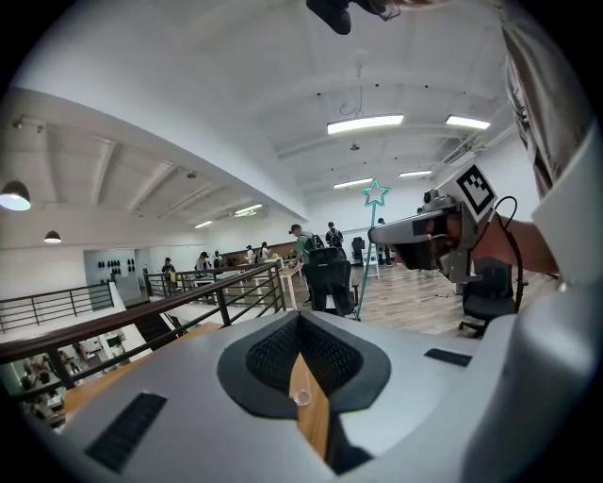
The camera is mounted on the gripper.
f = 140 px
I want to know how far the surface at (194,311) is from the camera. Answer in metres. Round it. approx. 2.79 metres
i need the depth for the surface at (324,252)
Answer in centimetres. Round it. approx. 138 centimetres
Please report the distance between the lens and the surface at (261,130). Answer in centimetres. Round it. approx. 237 centimetres
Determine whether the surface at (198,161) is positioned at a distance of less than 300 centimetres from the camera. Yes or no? yes
